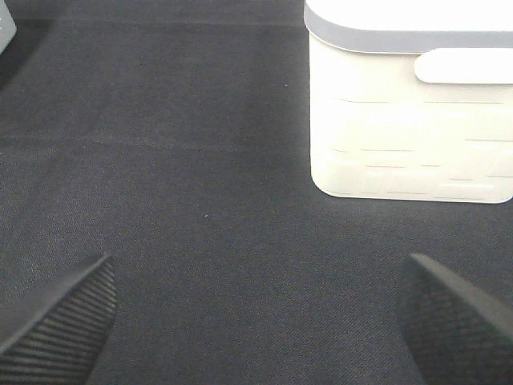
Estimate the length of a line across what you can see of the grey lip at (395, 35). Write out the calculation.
True size ≈ 11.7 cm
Opposite edges: (305, 23), (480, 48)
Apparent size = √((480 − 305)² + (48 − 23)²) = 177 px
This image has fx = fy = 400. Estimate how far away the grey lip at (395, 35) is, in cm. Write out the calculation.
Depth = focal length × true size ÷ apparent size = 400 × 11.7 ÷ 177 = 26.4 cm
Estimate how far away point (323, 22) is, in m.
0.28
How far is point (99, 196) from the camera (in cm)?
44.1
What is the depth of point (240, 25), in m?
0.65
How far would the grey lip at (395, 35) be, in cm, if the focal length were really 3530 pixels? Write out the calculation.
Depth = focal length × true size ÷ apparent size = 3530 × 11.7 ÷ 177 = 233.3 cm
